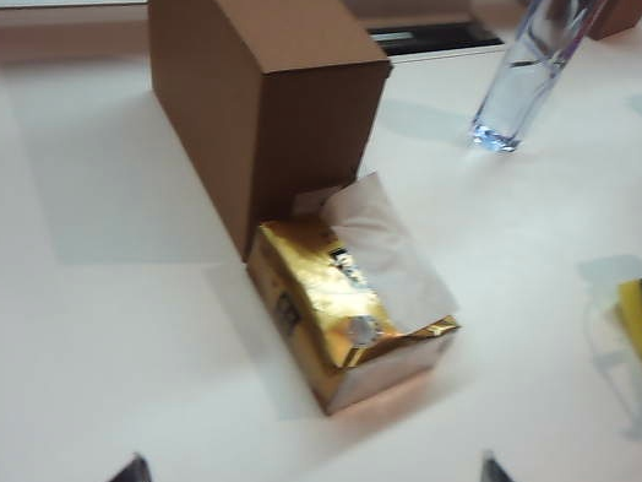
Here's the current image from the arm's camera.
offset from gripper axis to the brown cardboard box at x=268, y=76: left: 5 cm / up: 1 cm
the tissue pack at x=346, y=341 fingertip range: 26 cm
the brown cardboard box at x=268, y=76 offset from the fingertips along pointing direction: 27 cm
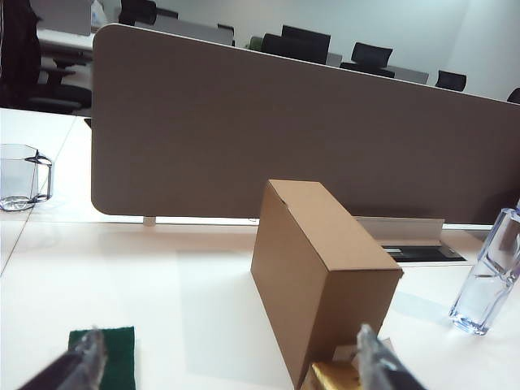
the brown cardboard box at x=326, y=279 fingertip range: 30 cm
